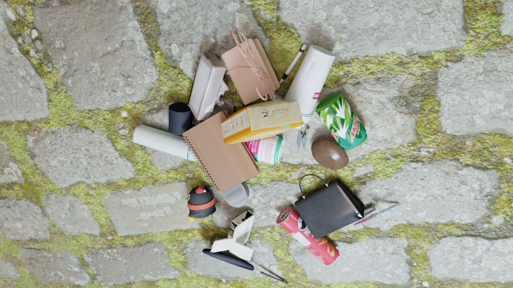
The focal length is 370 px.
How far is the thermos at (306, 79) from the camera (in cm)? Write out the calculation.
Edges: (333, 53), (303, 121)
Physical size across the line of sight ≈ 19.9 cm
Size in the image = sqrt((333 - 303)^2 + (121 - 53)^2) = 74 px
Depth = focal length * physical size / size in the image = 370 * 19.9 / 74 = 99.5 cm
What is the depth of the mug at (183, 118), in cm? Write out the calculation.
Edges: (181, 102), (181, 135)
Physical size across the line of sight ≈ 10.3 cm
Size in the image = 135 - 102 = 33 px
Depth = focal length * physical size / size in the image = 370 * 10.3 / 33 = 115.5 cm
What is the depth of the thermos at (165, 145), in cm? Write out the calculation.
Edges: (133, 134), (194, 154)
Physical size across the line of sight ≈ 20.8 cm
Size in the image = sqrt((194 - 133)^2 + (154 - 134)^2) = 64 px
Depth = focal length * physical size / size in the image = 370 * 20.8 / 64 = 120.2 cm
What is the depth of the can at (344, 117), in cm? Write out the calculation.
Edges: (325, 97), (358, 145)
Physical size across the line of sight ≈ 16.0 cm
Size in the image = sqrt((358 - 325)^2 + (145 - 97)^2) = 58 px
Depth = focal length * physical size / size in the image = 370 * 16.0 / 58 = 102.1 cm
